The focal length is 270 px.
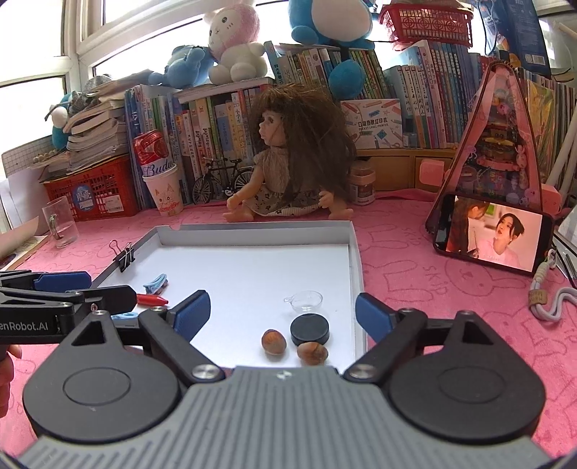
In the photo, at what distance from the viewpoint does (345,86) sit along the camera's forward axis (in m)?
0.451

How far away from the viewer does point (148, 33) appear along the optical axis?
0.583 meters

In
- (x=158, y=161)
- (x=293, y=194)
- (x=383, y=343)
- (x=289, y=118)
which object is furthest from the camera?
(x=158, y=161)

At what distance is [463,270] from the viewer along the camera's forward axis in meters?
0.269

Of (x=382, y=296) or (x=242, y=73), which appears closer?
(x=382, y=296)

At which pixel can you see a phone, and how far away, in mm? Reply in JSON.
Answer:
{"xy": [492, 236], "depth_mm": 261}

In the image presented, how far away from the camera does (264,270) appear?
0.323 metres

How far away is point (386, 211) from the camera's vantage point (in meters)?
0.439

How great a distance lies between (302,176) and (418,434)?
405mm

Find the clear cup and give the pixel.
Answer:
(307, 301)

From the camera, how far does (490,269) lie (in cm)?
25.8

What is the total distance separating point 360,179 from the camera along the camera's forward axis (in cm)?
45.2

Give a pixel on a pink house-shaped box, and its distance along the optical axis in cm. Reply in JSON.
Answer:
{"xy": [501, 144], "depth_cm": 24.7}

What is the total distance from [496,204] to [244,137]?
0.483 m

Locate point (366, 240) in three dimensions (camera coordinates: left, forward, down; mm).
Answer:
(-113, 362, 14)

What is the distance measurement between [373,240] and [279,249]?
5.13 inches

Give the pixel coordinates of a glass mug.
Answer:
[61, 226]

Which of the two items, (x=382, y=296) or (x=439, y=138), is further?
(x=439, y=138)

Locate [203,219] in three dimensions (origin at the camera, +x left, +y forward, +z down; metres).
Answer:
(0.159, 0.504, -0.021)

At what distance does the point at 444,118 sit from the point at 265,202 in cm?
40.9

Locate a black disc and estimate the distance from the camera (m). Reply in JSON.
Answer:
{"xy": [310, 328], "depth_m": 0.218}

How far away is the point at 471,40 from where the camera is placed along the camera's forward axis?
0.370 meters
